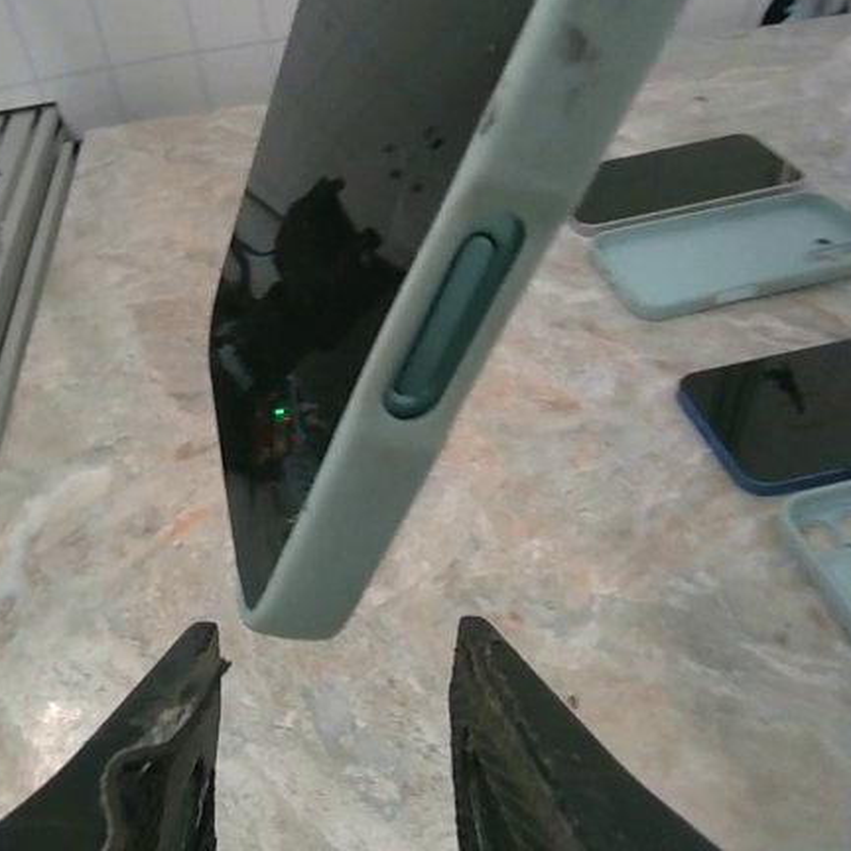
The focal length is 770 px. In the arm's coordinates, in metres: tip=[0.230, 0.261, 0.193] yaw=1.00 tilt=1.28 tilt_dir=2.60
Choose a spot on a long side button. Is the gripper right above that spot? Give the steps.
Long side button: at (444, 324)
Spot straight below the gripper: (339, 661)
Gap right in the picture ~ 0.014 m
Gap up in the picture ~ 0.006 m
Picture right, in the arm's axes = (cos(yaw), sin(yaw)) = (cos(1.00), sin(1.00)) = (0.540, 0.841)
Picture up, in the arm's axes = (-sin(yaw), cos(yaw)) = (-0.841, 0.540)
Move = gap right * picture right + gap up * picture up = 0.014 * (0.540, 0.841) + 0.006 * (-0.841, 0.540) = (0.003, 0.015) m
New position = tip + move = (0.230, 0.261) + (0.003, 0.015) = (0.233, 0.276) m
Distance to move = sqrt(0.003**2 + 0.015**2) = 0.015 m
Lined up (within 0.02 m)? 0.015 < 0.02, so yes
